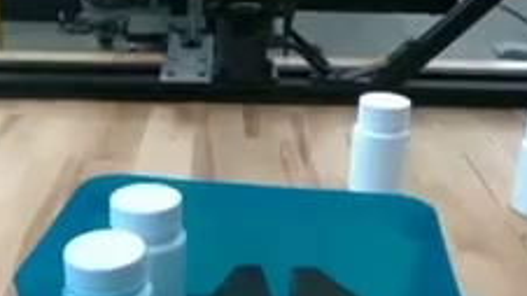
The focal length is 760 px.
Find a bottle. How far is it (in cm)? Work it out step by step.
Position in the image: (383, 122)
Endpoints: (352, 140), (408, 146)
Size in pixels = sqrt((408 - 352)^2 + (146 - 140)^2) = 56 px
Physical size ≈ 4.0 cm
Depth = focal length * physical size / size in pixels = 760 * 4.0 / 56 = 54.3 cm
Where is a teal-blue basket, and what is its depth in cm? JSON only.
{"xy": [353, 234], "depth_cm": 41.6}
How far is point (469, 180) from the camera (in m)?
0.619
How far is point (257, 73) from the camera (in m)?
0.770
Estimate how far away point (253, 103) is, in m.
0.792
